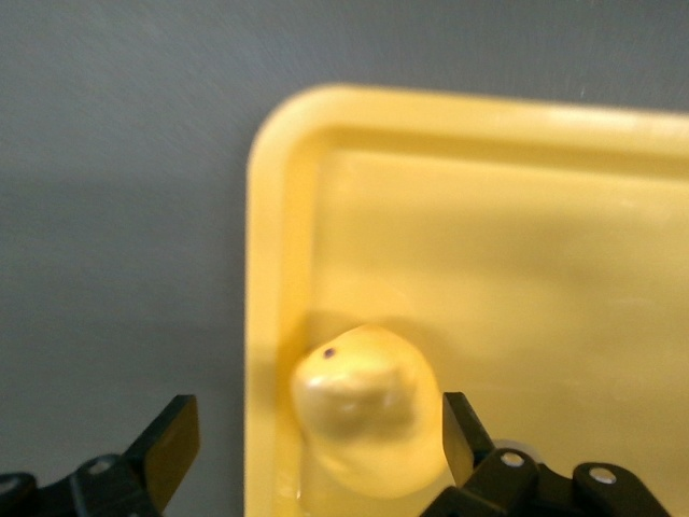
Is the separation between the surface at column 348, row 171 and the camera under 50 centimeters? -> Yep
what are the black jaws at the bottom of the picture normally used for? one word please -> gripping
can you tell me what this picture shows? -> a gripper's black jaws are over the left edge of a yellow tray on a grey surface, with a rounded yellow toy that looks like a rubber duck sitting in the tray.
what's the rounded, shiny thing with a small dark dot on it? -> looks like a yellow rubber duck
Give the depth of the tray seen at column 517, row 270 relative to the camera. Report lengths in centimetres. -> 20.3 centimeters
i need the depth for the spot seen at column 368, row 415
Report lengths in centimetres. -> 17.9 centimeters
